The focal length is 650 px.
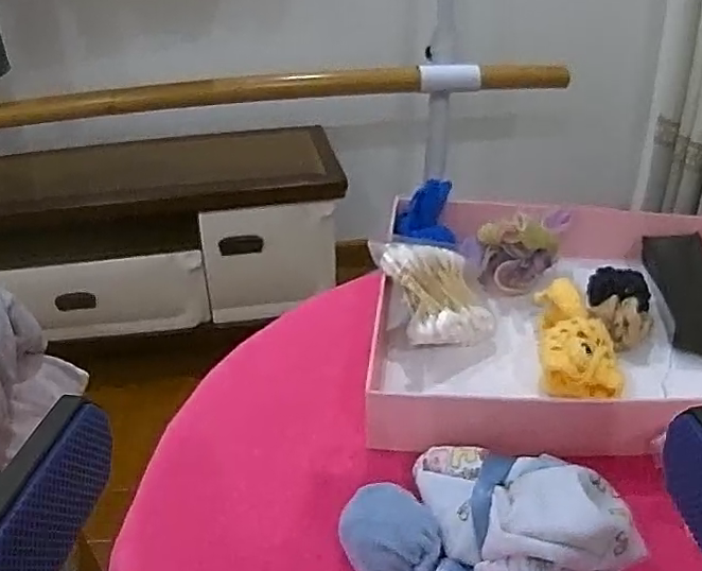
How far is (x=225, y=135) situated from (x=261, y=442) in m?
1.289

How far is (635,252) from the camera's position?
55.4 centimetres

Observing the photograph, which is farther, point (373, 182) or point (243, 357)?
point (373, 182)

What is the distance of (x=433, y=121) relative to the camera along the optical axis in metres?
1.407

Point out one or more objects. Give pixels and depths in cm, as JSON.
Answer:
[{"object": "black case", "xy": [691, 299], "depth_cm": 46.0}, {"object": "shallow pink box", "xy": [596, 416], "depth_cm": 36.2}]

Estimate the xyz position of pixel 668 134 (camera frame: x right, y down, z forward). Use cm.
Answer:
(86.7, -39.7, 164.6)

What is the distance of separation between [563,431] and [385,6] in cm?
136.3

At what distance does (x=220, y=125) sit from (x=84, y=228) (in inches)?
17.24

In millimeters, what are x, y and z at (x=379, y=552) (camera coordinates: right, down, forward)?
(13, 130, 307)

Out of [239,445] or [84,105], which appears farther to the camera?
[84,105]

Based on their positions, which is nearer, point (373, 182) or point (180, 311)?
point (180, 311)

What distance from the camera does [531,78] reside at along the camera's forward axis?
4.364ft

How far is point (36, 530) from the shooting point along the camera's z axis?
3.38 inches

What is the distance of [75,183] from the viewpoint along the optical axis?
136.1 centimetres

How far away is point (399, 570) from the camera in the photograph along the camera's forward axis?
30.3 centimetres

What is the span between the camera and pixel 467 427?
377 millimetres

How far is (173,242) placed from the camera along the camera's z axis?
1386mm

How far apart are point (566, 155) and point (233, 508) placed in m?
1.730
